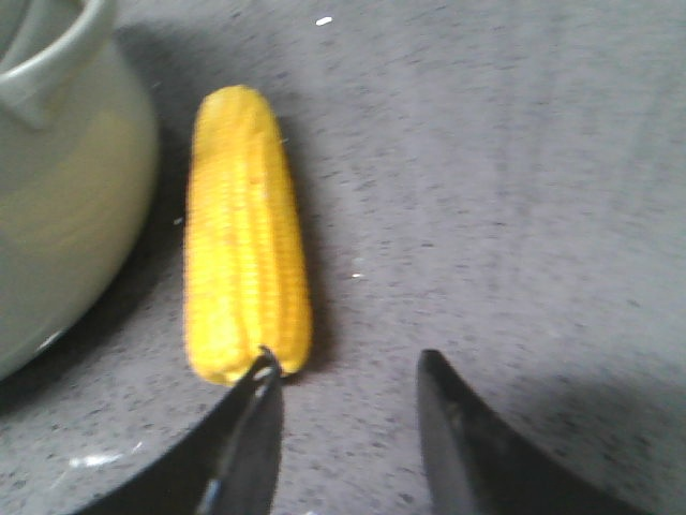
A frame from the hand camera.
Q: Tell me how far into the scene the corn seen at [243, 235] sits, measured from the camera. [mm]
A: ~221 millimetres
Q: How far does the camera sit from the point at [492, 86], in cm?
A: ~29.7 centimetres
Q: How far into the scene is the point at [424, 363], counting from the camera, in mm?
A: ~131 millimetres
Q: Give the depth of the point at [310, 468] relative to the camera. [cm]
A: ~21.5 centimetres
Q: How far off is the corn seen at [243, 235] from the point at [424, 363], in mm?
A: ~114 millimetres
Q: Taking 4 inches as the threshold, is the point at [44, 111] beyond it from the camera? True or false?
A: true
